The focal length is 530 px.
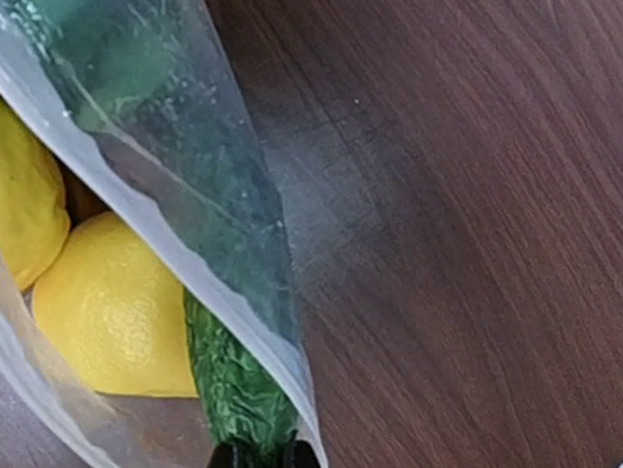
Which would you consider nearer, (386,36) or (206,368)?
(206,368)

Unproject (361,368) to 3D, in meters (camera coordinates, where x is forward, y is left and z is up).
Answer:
(0.284, -0.028, -0.073)

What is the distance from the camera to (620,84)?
320 millimetres

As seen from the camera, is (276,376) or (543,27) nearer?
(276,376)

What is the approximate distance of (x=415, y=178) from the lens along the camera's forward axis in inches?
11.40

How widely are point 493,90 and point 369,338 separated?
0.530ft

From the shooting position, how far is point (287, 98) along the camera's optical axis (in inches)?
10.89

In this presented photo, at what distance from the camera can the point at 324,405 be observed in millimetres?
280

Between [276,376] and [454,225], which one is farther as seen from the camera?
[454,225]

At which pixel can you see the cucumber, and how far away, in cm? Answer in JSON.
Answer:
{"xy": [225, 382], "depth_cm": 9.3}

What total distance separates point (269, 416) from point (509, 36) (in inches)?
11.51

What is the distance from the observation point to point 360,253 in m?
0.284

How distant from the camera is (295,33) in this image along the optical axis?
0.910 feet

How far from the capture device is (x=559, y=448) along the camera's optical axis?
31.0 cm

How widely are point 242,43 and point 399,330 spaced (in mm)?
178

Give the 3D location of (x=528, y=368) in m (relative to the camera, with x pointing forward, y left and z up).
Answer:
(0.304, -0.133, -0.084)

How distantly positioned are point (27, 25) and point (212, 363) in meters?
0.065

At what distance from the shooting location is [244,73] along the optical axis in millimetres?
272
